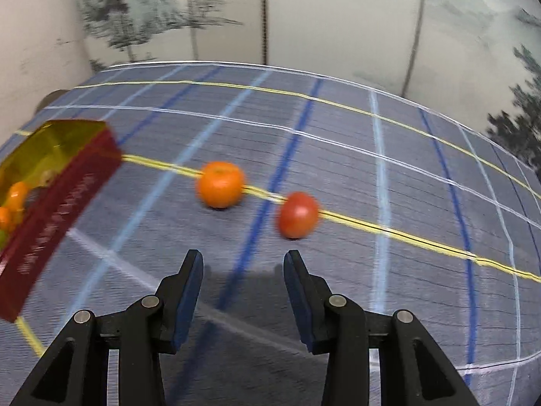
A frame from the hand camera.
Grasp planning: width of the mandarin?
About 3.8 centimetres.
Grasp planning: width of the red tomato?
About 2.9 centimetres.
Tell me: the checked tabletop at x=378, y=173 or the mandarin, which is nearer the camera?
The mandarin.
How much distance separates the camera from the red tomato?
About 15.7 centimetres.
